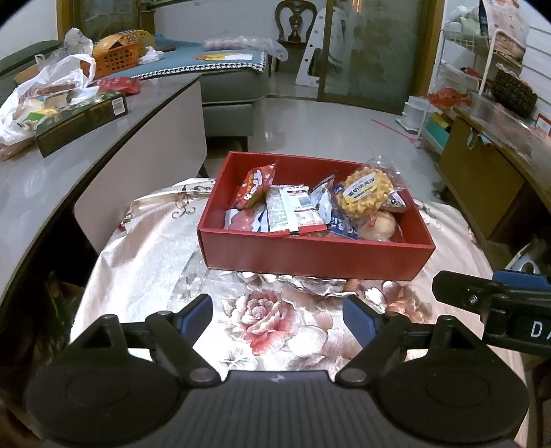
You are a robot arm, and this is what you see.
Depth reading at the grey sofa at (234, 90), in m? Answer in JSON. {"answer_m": 0.759}
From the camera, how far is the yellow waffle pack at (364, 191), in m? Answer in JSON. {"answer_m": 0.323}
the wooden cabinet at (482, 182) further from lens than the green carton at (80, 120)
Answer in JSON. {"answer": true}
